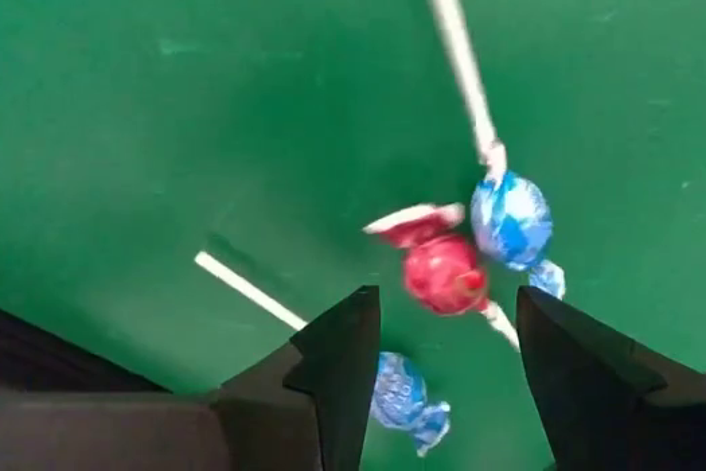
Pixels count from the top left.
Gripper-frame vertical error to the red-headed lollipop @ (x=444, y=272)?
Up: 0.7 cm
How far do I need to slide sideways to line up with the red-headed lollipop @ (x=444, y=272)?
Left: 0.2 cm
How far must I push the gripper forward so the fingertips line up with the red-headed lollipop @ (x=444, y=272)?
Approx. 0.6 cm
